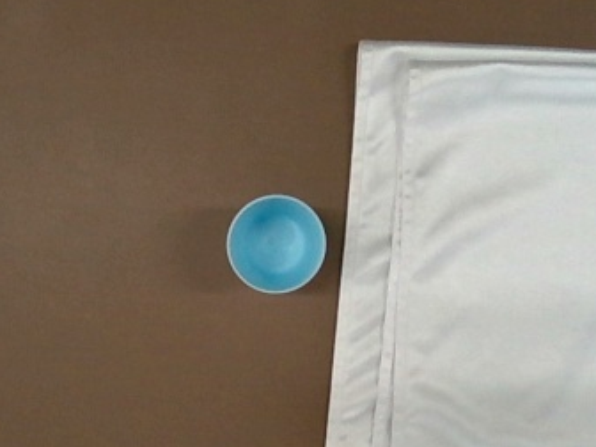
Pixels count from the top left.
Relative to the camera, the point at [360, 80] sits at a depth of 62 centimetres.
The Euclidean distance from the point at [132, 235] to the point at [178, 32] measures 18 centimetres.
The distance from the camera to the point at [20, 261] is 61 centimetres.
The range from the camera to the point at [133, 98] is 62 centimetres.
